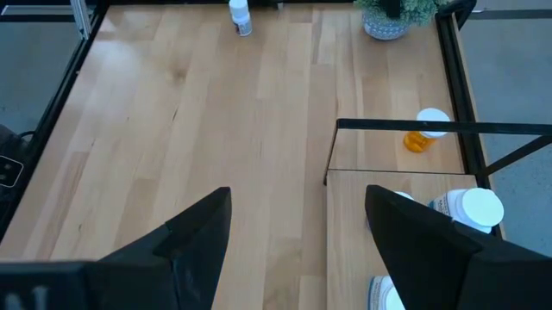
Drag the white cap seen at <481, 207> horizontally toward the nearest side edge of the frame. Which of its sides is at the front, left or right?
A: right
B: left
A
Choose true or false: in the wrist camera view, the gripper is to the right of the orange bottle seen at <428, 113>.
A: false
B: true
A
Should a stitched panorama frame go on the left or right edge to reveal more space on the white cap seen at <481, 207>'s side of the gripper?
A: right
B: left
A
